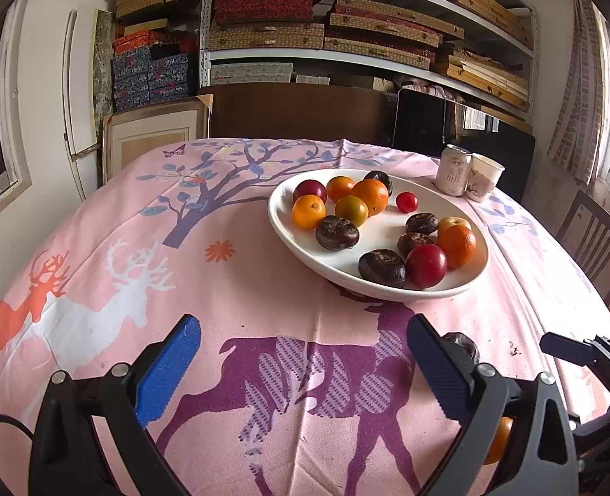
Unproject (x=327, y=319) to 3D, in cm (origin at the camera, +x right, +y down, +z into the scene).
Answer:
(1.8, 5.7, 19.4)

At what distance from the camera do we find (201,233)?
270 millimetres

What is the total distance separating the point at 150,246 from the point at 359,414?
256 millimetres

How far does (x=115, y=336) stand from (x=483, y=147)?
1.520m

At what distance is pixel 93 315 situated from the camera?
0.523ft

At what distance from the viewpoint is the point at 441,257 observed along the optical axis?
0.197 m

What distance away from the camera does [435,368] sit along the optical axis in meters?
0.080

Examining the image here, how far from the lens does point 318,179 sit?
34.7cm

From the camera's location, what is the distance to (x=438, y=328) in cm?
18.9

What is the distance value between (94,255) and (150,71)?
1320 mm

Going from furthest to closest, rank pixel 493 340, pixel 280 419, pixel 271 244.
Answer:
pixel 271 244 > pixel 493 340 > pixel 280 419

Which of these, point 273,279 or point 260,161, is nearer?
point 273,279

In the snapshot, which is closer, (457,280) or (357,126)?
(457,280)

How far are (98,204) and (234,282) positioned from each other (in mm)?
283

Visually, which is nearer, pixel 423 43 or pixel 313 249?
pixel 313 249

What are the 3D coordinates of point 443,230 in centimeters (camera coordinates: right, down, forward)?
(15.8, -1.9, 26.0)

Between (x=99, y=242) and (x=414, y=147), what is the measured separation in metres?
1.218

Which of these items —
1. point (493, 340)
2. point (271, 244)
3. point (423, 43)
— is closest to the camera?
point (493, 340)

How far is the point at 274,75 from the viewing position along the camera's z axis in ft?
3.259

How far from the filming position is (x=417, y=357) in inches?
3.78

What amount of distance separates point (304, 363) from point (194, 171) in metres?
0.396

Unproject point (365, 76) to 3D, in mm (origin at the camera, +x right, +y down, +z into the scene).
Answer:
(302, -850, 1028)

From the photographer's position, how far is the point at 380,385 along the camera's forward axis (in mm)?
151
